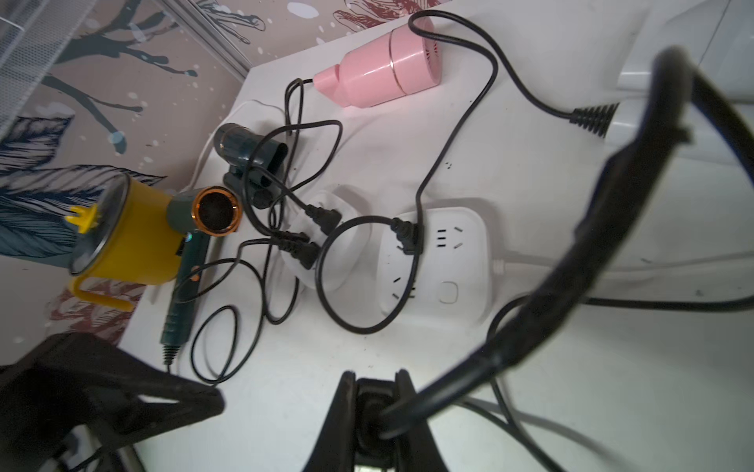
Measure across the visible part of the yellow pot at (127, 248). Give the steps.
Real span ≈ 22.3 cm
Edge pixels: (121, 174), (130, 310)
Span in the image = √((130 - 121)² + (310 - 174)²) = 136 px
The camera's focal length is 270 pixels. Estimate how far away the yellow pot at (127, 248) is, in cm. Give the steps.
Depth = focal length × real span / span in the image = 270 × 22.3 / 136 = 44.3 cm
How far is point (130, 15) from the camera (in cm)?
52.1
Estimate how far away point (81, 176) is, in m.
0.501
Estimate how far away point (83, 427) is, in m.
0.145
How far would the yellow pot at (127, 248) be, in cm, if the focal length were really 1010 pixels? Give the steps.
Depth = focal length × real span / span in the image = 1010 × 22.3 / 136 = 165.6 cm
